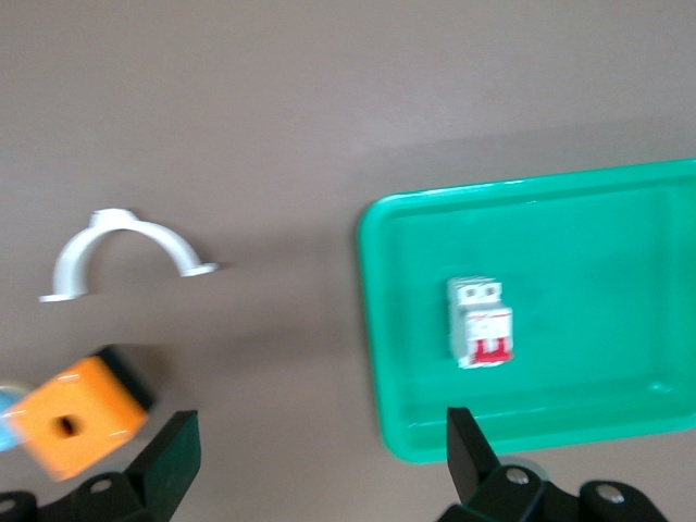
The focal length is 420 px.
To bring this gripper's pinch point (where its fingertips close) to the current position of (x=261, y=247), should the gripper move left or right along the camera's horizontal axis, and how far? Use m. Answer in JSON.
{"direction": "left", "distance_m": 0.073}

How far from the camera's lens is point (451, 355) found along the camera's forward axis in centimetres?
41.9

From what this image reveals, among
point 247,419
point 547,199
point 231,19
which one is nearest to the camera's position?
point 231,19

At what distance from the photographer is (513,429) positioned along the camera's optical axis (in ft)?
1.375

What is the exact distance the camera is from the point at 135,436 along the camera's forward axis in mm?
429

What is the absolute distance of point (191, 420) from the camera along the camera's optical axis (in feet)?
0.476

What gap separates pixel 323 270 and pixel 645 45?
13.76 inches

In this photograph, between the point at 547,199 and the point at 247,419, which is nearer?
the point at 547,199

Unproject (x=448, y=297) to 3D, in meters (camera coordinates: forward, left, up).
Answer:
(0.406, -0.094, -0.033)

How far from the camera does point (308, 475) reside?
0.442m

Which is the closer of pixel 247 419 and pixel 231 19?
pixel 231 19

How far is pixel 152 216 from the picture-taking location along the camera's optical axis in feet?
1.268

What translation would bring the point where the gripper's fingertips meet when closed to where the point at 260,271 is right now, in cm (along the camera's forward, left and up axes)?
(23.5, 7.4, 5.2)

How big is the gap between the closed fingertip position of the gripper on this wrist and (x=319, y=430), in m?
0.292

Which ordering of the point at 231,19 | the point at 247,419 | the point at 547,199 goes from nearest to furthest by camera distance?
1. the point at 231,19
2. the point at 547,199
3. the point at 247,419

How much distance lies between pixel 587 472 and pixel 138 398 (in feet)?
1.544

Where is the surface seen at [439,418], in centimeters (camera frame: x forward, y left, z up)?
(43.1, -9.2, -16.0)

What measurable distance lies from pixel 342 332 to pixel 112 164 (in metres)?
0.261

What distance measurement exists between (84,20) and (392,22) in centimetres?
26.1

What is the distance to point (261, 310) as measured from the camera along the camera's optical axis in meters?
0.406

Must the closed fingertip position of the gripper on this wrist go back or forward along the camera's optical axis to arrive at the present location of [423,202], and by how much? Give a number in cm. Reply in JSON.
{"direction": "forward", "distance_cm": 20.2}

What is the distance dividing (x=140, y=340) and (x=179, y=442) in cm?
31.7

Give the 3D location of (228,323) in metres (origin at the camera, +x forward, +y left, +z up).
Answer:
(0.408, 0.118, -0.059)

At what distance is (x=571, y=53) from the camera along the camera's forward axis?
367 millimetres

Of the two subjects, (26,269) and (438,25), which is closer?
(438,25)

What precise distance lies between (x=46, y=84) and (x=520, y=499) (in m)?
0.455

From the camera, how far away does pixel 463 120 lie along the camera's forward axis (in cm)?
37.6
